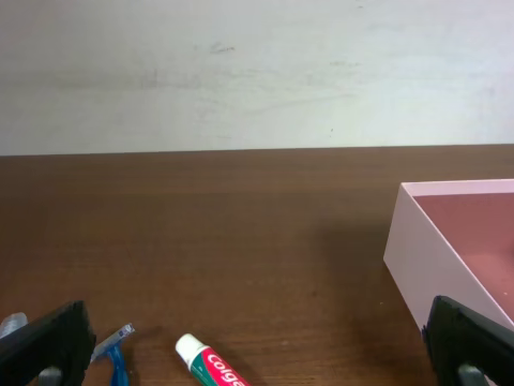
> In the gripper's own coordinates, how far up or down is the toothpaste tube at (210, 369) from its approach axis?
Down: 14.3 cm.
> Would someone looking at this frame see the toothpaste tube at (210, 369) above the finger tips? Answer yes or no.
No.
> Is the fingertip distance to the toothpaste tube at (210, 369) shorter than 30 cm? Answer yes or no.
Yes.
